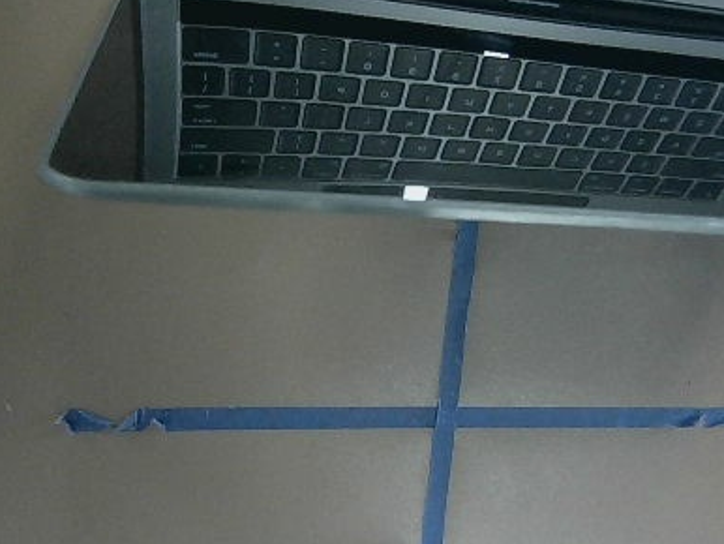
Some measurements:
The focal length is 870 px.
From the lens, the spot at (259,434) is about 0.377 m away.
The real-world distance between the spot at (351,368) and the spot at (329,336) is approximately 0.018 m.
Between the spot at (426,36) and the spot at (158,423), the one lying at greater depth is the spot at (158,423).
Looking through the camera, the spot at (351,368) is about 0.377 m away.
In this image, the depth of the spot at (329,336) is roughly 0.371 m.
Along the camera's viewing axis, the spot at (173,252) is 0.351 m out.
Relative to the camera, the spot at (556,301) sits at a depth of 0.386 m.
